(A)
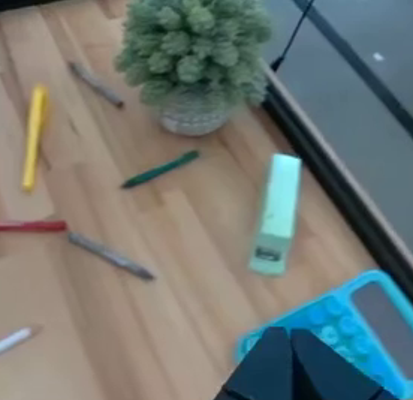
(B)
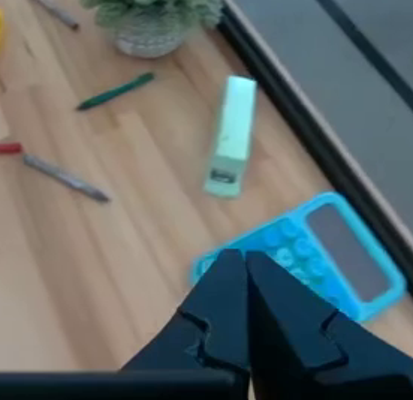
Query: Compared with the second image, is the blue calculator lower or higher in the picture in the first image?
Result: Lower
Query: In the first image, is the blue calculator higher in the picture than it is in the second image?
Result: No
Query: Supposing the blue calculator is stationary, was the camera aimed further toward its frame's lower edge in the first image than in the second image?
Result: No
